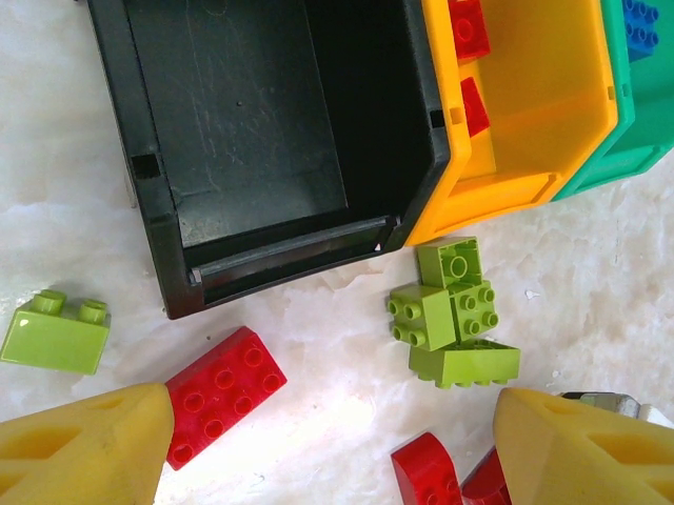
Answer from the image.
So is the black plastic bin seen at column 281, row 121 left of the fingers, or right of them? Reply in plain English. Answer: Confirmed: left.
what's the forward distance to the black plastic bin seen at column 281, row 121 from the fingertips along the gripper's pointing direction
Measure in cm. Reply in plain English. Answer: Roughly 15.8 cm ahead of the tips.
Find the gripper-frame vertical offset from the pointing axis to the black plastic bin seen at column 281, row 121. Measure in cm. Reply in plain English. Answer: You'd move 4.0 cm up.
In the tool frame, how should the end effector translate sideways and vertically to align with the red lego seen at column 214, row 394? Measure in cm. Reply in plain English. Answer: Move 5.5 cm left and 7.0 cm down.
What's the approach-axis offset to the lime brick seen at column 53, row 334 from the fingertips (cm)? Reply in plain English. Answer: Around 5.3 cm forward.
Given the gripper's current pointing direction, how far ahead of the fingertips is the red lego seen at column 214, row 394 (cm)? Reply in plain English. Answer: Approx. 7.4 cm.
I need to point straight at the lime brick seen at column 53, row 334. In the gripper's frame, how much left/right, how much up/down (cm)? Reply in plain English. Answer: Shift 10.3 cm left and 2.0 cm down.
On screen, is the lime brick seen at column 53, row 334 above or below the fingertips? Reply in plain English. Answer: In the camera image, the lime brick seen at column 53, row 334 is above the fingertips.
